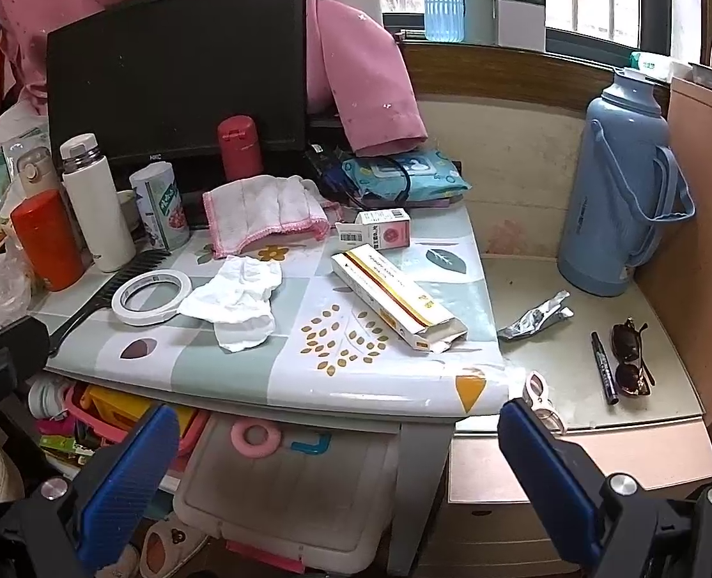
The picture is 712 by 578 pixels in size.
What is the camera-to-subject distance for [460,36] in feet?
1.898

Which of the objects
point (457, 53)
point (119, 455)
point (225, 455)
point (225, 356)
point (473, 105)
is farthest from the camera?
point (473, 105)

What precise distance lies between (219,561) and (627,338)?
1.003 metres

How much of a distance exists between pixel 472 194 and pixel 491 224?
2.90 inches

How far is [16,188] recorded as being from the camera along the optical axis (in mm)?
492

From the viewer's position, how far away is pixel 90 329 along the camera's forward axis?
0.394 metres

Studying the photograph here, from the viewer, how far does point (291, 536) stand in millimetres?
392

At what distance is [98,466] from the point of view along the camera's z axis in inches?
2.81

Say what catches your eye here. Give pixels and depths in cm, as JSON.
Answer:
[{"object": "long opened white carton", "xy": [395, 297], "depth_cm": 38.1}, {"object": "crumpled white tissue", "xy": [239, 301], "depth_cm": 39.1}, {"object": "small white-and-pink box", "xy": [379, 227], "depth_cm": 48.0}, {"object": "blue thermos", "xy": [623, 185], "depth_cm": 45.0}, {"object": "crumpled foil wrapper", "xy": [537, 320], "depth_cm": 54.3}]

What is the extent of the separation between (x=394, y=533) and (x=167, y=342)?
0.446 meters

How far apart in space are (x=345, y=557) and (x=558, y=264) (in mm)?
607

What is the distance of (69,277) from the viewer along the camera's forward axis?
475mm

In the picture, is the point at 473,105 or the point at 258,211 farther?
the point at 473,105

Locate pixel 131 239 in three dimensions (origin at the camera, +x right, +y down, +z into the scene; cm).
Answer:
(-33.1, -7.5, 51.4)

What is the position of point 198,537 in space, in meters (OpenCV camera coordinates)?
(-0.390, 0.626, 0.791)

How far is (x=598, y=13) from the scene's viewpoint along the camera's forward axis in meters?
0.619

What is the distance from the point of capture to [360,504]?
42.6cm

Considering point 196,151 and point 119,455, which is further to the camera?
point 196,151
